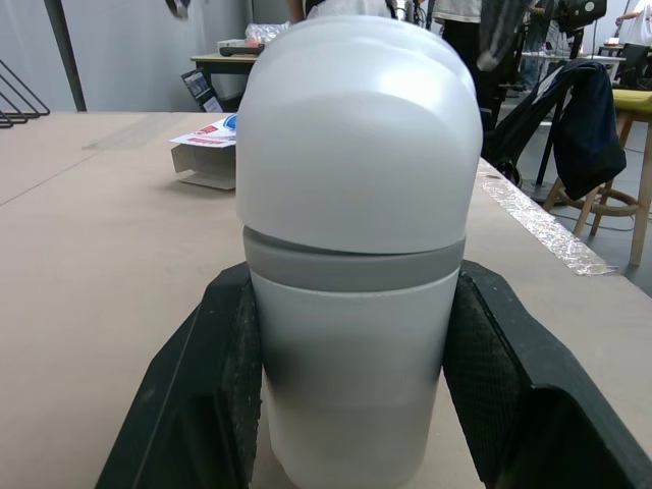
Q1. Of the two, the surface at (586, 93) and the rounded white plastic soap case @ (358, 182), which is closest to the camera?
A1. It's the rounded white plastic soap case @ (358, 182).

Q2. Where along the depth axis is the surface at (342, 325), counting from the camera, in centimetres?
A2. Looks like 6.9 centimetres.

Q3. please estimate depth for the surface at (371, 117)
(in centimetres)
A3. Roughly 6.2 centimetres from the viewpoint.

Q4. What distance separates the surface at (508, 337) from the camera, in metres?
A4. About 0.062 metres from the camera.

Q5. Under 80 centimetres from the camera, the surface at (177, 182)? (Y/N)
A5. Y

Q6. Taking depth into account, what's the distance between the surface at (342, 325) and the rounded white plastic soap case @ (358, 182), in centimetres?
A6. Roughly 2.5 centimetres in a straight line.

